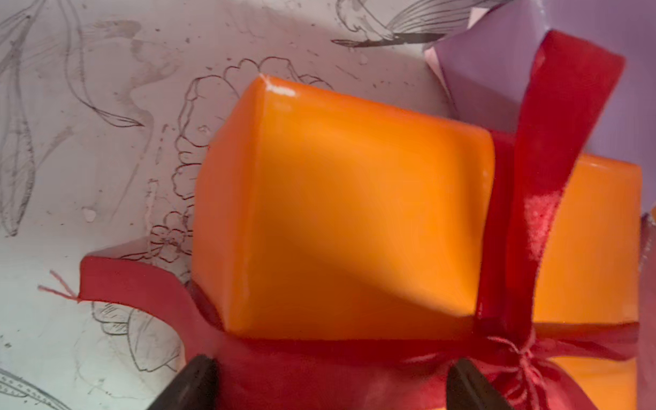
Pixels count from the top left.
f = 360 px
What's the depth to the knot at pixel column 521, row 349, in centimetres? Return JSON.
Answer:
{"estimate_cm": 11.2}
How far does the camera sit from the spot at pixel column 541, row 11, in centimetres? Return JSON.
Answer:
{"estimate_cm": 18.0}
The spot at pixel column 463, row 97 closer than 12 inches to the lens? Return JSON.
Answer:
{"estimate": true}
